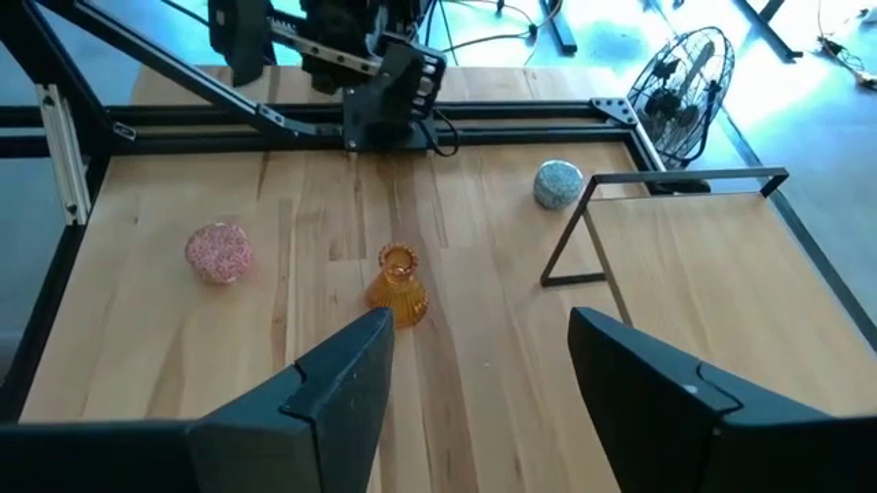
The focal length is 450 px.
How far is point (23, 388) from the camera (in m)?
0.408
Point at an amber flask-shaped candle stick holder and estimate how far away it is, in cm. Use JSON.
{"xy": [398, 292], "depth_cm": 46.0}
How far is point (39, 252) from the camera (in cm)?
48.4
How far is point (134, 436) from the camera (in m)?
0.035
